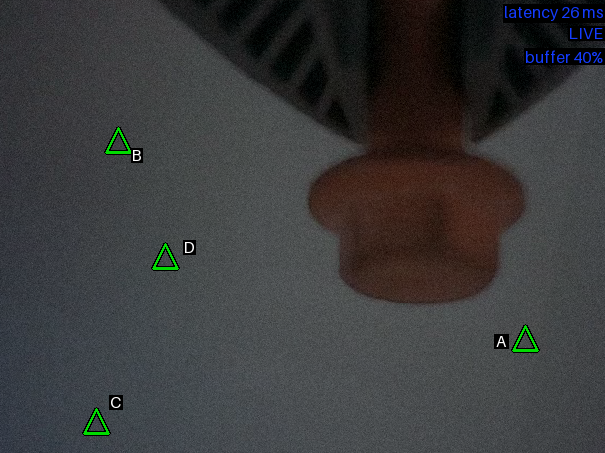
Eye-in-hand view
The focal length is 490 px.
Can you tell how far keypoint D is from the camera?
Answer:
197 mm
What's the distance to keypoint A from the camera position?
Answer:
220 mm
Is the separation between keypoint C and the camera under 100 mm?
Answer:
no
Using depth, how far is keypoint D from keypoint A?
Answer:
159 mm
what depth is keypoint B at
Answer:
185 mm
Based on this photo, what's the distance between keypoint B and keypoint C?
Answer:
122 mm
